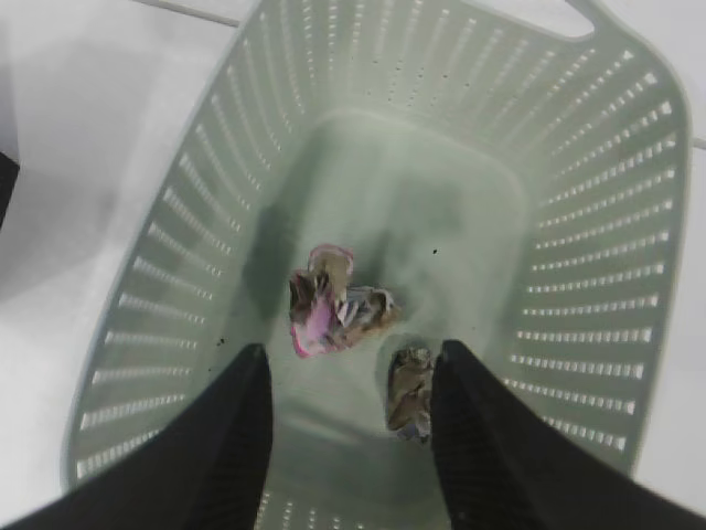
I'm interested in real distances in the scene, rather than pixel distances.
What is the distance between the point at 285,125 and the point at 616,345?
157 millimetres

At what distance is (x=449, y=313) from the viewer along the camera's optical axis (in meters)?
0.25

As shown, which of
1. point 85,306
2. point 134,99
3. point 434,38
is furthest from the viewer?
point 134,99

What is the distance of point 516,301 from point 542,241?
3.0cm

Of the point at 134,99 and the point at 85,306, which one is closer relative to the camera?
the point at 85,306

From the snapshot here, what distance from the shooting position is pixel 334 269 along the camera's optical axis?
0.753 feet

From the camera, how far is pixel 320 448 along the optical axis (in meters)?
0.23

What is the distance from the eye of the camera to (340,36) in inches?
8.68

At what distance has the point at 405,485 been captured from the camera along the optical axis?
232 mm

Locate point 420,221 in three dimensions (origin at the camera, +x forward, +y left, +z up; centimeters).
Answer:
(25.6, -3.1, 1.1)

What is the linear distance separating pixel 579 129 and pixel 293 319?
14.0 cm

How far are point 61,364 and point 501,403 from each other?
205 millimetres

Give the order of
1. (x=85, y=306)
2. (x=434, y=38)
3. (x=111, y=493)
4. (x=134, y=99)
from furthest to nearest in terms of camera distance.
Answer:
(x=134, y=99) → (x=85, y=306) → (x=434, y=38) → (x=111, y=493)

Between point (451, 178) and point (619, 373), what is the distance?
0.12 metres

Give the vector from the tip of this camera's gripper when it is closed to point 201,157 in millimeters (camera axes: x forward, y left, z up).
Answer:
(54, 49, 53)

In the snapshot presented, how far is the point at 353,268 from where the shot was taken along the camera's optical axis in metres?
0.25

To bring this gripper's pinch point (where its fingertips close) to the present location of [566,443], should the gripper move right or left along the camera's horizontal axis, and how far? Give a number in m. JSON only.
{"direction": "right", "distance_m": 0.032}

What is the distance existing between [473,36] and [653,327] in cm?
12.1

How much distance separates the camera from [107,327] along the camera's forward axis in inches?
5.93

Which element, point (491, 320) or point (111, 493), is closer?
point (111, 493)

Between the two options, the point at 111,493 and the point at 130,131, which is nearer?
the point at 111,493

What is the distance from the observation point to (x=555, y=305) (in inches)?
8.87

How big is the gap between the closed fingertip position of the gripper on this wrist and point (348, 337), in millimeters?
113

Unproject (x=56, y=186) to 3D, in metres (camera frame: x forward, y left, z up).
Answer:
(0.244, 0.134, 0.026)

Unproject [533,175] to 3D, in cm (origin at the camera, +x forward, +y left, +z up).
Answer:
(25.6, -8.4, 3.3)

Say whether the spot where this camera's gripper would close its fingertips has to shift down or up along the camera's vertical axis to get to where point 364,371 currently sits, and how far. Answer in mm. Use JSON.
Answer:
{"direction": "down", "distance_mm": 31}

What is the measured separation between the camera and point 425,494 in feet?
0.76
